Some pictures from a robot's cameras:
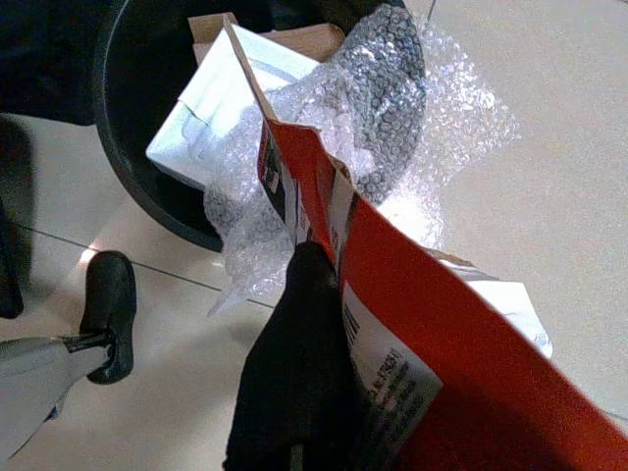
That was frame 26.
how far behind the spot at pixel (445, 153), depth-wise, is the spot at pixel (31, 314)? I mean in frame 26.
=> About 0.276 metres
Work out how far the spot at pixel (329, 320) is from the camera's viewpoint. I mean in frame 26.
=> About 0.065 metres
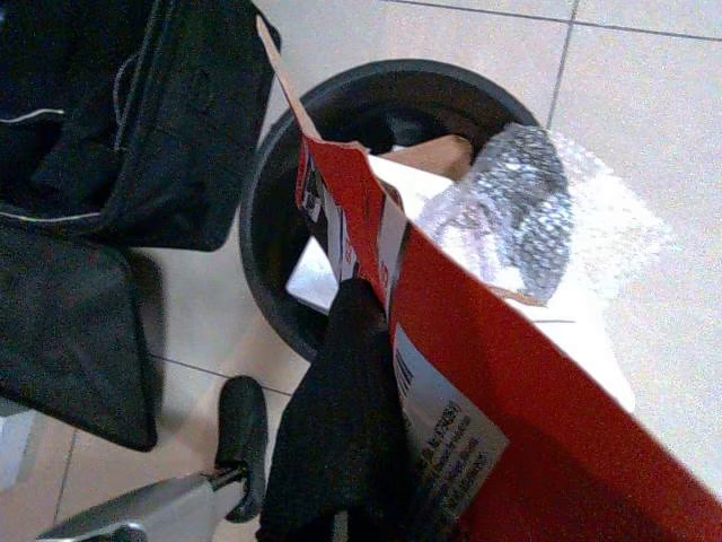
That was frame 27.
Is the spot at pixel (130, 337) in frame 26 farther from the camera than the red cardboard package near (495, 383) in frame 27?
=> Yes
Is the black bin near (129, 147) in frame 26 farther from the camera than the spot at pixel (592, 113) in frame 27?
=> No
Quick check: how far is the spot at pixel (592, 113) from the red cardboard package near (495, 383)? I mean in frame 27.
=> About 0.576 metres
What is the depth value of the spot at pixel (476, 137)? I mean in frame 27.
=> About 0.371 metres
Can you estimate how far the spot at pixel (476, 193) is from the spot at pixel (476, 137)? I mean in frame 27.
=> About 0.088 metres
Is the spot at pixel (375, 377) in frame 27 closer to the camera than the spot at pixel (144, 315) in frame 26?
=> Yes
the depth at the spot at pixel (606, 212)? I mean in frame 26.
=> About 0.528 metres
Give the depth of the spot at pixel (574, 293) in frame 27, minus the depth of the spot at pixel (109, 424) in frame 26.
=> -0.263 metres
